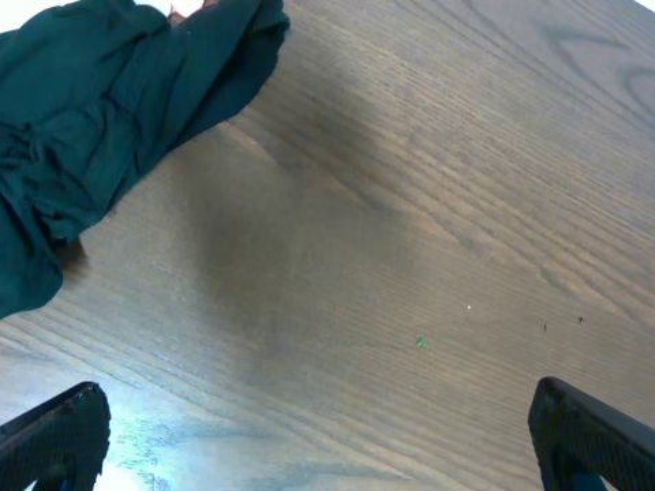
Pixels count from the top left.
remaining end effector advance to the dark cloth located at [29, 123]? Roughly is fine.
Answer: about 0.18 metres
What lateral offset do the fingertips have to make up to be aligned with the dark cloth? Roughly is fine.
Answer: 0.16 metres left
Which way, up or down in its own camera frame, should the end effector shift to point directly at the dark cloth?
Answer: up
